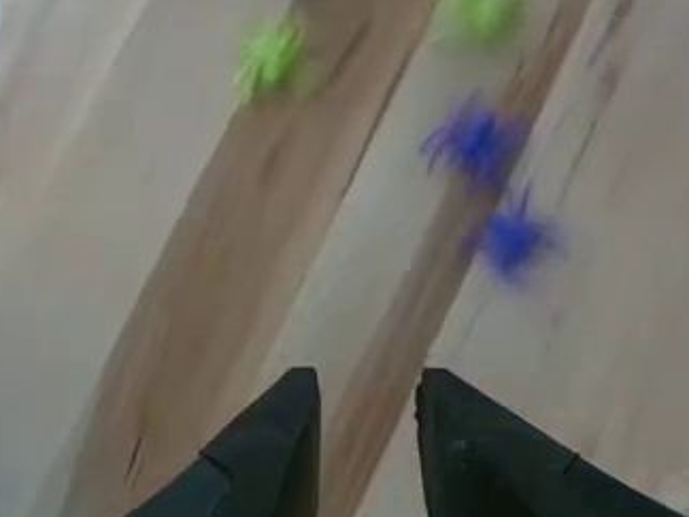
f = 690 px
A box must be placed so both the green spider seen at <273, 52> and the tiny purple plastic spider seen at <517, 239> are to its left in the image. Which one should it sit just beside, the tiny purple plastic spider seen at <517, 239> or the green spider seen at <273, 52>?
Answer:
the tiny purple plastic spider
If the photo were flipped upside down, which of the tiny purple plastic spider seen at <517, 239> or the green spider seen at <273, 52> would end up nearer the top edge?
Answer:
the tiny purple plastic spider
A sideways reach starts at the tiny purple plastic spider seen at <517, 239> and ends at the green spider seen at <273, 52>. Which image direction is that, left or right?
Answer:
left
